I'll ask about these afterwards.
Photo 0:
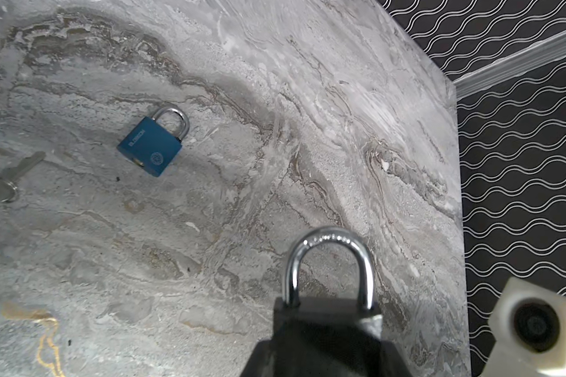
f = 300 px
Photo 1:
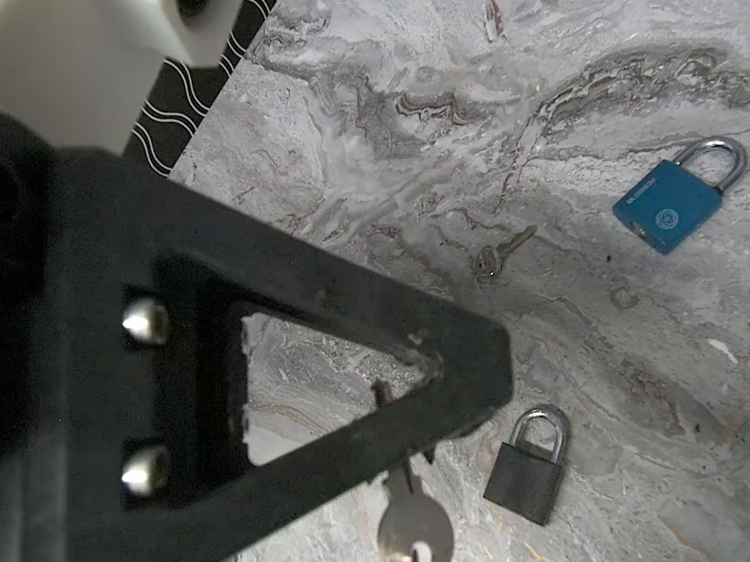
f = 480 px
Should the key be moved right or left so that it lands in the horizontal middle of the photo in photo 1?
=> left
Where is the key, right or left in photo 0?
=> left
